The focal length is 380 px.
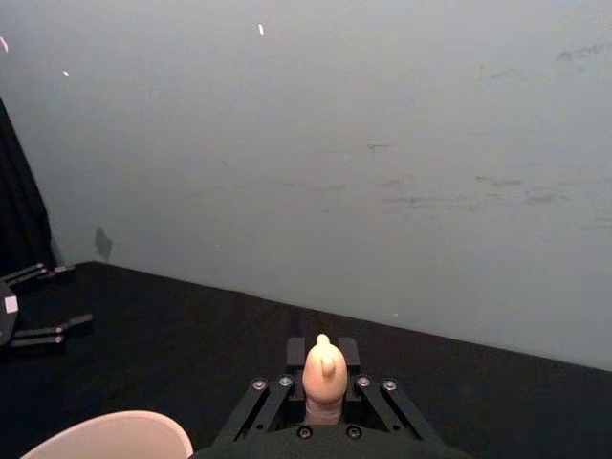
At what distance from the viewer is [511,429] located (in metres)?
0.310

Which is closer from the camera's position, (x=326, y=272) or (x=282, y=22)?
(x=282, y=22)

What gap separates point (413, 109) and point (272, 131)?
0.178 meters

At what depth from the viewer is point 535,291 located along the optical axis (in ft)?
1.228

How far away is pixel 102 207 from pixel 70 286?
161mm

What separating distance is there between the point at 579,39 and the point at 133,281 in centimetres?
70.3

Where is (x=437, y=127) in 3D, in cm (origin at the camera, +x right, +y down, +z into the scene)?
(13.2, -10.1, 37.1)

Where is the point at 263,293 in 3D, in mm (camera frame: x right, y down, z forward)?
(-62, 97, 578)

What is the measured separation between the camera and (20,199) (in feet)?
2.693

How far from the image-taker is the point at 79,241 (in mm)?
830

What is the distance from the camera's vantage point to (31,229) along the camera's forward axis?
84.4cm

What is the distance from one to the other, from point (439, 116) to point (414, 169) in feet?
0.193

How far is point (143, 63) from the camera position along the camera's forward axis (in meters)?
0.546

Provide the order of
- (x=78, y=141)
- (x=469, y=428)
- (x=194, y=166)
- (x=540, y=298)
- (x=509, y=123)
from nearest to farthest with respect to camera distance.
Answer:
(x=469, y=428), (x=509, y=123), (x=540, y=298), (x=194, y=166), (x=78, y=141)

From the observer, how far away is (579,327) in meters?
0.365

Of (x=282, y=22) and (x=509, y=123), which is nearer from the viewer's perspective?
(x=509, y=123)

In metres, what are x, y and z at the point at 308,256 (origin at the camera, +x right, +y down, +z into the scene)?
(0.006, 0.036, 0.510)

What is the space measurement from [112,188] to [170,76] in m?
0.274

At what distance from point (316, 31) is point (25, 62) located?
0.625 m

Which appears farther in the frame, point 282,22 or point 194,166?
point 194,166

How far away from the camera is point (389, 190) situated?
41.9 cm

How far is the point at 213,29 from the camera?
1.525 feet

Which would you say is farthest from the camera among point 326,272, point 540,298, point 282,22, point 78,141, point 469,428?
point 78,141
